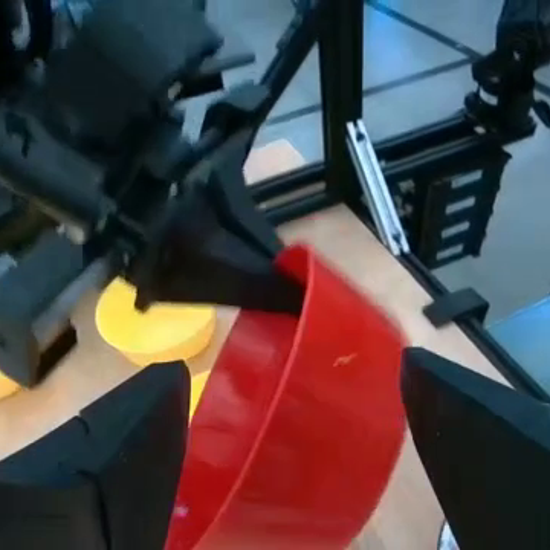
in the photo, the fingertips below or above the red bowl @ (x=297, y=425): Above.
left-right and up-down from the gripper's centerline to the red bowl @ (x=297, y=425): Right: 0 centimeters / down: 3 centimeters.
